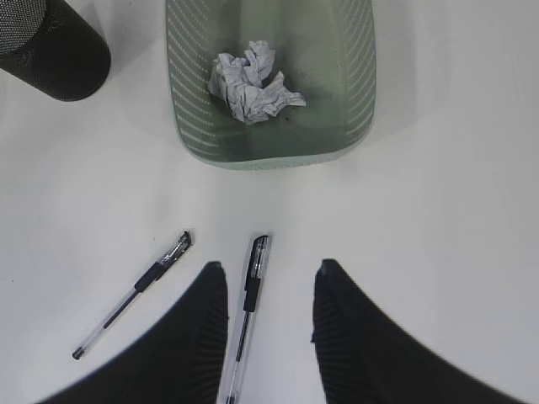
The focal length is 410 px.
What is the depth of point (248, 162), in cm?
28.7
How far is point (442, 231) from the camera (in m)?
0.364
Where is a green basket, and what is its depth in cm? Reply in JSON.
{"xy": [322, 38], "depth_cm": 39.3}
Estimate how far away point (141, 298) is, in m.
0.386
